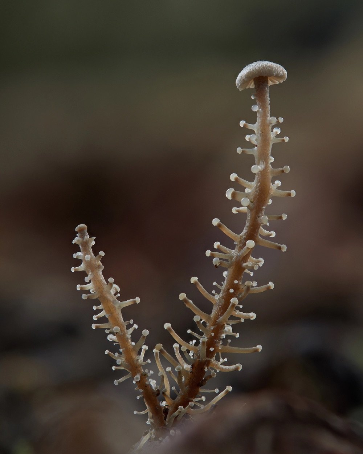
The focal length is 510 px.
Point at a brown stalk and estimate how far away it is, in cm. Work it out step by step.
Position in the image: (243, 237)
Opposite edges: (184, 405), (266, 78)
Span in pixels = √((266 − 184)² + (405 − 78)²) = 337 px
Real span ≈ 3.9 cm
Distance from the camera = focal length × real span / span in pixels = 510 × 3.9 / 337 = 5.9 cm
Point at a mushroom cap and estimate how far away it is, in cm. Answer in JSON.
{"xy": [259, 71], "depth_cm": 5.6}
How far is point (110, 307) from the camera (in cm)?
6.4
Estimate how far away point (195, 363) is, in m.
0.06
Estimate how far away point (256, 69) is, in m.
0.06
